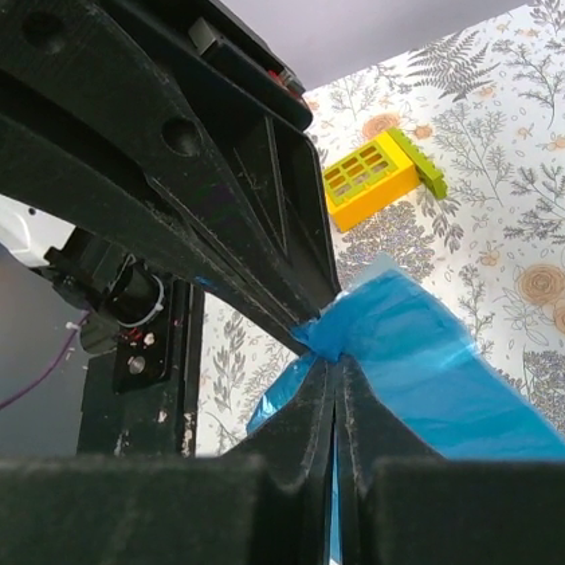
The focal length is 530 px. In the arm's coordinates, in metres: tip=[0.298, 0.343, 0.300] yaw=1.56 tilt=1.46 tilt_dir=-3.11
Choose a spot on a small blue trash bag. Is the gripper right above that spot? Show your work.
Small blue trash bag: at (414, 352)
Spot straight below the gripper: (477, 532)
Gap right in the picture ≈ 0.020 m, after correcting for the viewing angle (in raw pixels, the point is left of the landing spot)
Gap up in the picture ≈ 0.006 m
Picture right, in the arm's axes = (cos(yaw), sin(yaw)) = (cos(1.56), sin(1.56)) = (0.011, 1.000)
Picture up, in the arm's axes = (-sin(yaw), cos(yaw)) = (-1.000, 0.011)
Move = gap right × picture right + gap up × picture up = 0.020 × (0.011, 1.000) + 0.006 × (-1.000, 0.011) = (-0.006, 0.020) m
Goal = tip + move = (0.298, 0.343) + (-0.006, 0.020) = (0.292, 0.363) m
Length of the move = √((-0.006)² + 0.020²) = 0.021 m
Lined up (within 0.02 m)? 0.021 ≥ 0.02, so no
